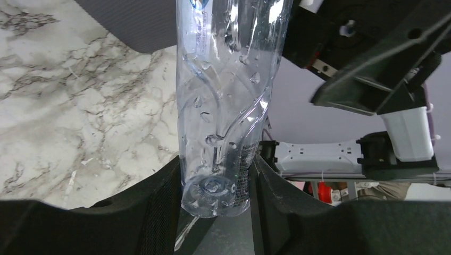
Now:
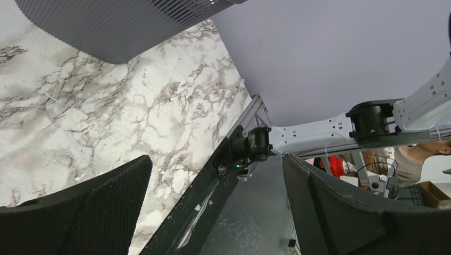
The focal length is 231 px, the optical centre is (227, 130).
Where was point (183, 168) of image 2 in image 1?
hidden
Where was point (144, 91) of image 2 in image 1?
[163, 85]
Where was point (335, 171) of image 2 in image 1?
[322, 197]
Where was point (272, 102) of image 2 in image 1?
[276, 119]
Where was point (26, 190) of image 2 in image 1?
[30, 166]
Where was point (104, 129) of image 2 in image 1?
[118, 116]
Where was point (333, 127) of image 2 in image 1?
[342, 150]
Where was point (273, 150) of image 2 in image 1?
[277, 163]
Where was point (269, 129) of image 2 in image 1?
[277, 143]
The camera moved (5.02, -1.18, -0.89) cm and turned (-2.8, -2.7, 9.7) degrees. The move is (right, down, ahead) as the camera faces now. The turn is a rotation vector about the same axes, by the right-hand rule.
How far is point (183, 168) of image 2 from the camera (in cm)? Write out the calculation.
In image 1: hidden, so can't triangulate
Estimated depth ≈ 54.6 cm
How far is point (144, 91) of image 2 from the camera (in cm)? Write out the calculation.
In image 1: (163, 85)
Lens distortion: small
Without the rotation = (163, 85) rotated by (2.8, 2.7, -9.7) degrees = (166, 84)
Disparity in x = 166 - 144 = 22 px
Pixels from centre = 166 - 227 = -61 px
Depth = (focal length * move right - pixels from centre * move ahead) / disparity = (231 * 5.02 - (-61) * (-0.89)) / 22 = (1159.62 - 54.29) / 22 = 1105.33 / 22 = 50.2 cm
